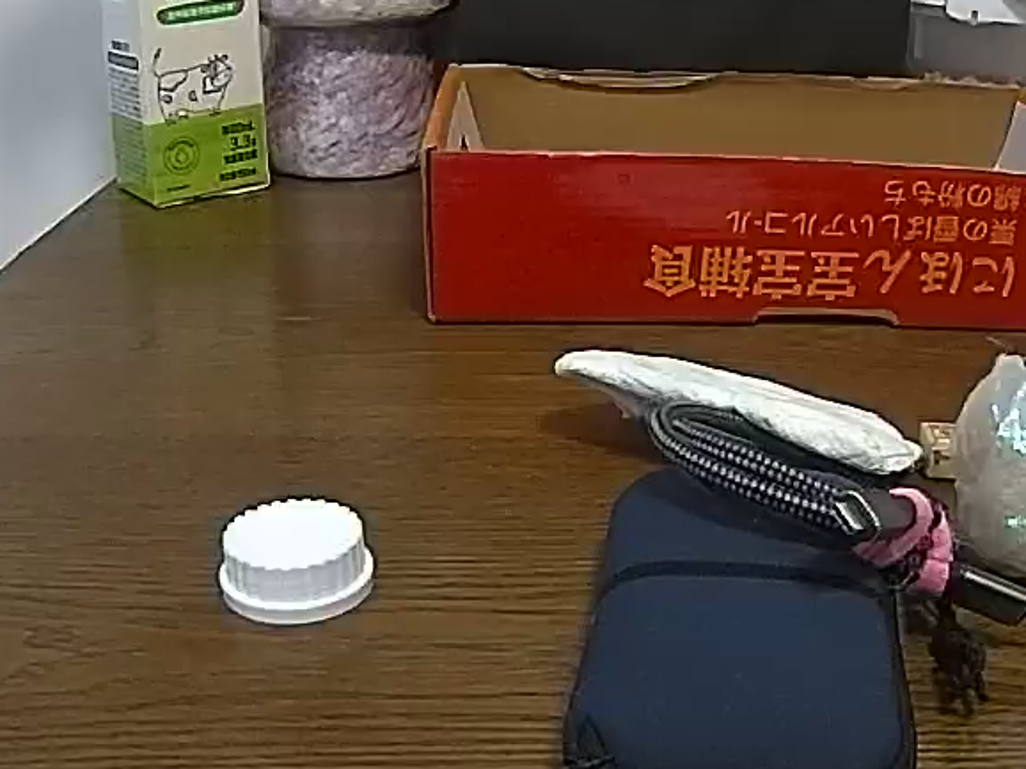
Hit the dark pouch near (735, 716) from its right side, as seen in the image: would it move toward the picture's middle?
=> Yes.
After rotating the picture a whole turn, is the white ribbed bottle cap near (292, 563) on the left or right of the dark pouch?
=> Left.
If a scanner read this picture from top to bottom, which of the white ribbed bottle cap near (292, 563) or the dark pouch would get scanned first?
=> The white ribbed bottle cap.
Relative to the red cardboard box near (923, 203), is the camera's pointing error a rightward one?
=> No.
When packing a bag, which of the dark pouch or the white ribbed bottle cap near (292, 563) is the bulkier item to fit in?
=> The dark pouch.
